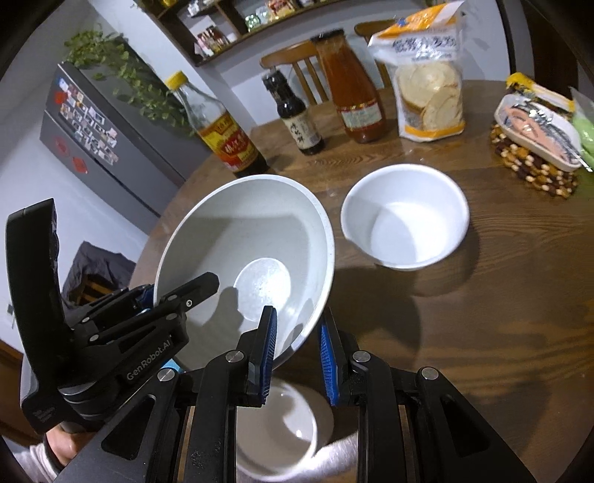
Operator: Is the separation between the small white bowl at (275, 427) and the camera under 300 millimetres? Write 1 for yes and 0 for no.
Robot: 1
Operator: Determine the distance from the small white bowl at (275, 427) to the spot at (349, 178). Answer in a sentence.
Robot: distance from the small white bowl at (275, 427) to the spot at (349, 178) is roughly 313 millimetres
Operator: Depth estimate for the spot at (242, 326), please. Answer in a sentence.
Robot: Along the camera's viewing axis, the spot at (242, 326) is 178 millimetres out.
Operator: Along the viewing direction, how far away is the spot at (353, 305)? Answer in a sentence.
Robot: The range from the camera to the spot at (353, 305) is 210 millimetres.
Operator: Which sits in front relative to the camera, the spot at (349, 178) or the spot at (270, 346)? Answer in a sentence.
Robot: For the spot at (349, 178) versus the spot at (270, 346), closer to the camera is the spot at (270, 346).
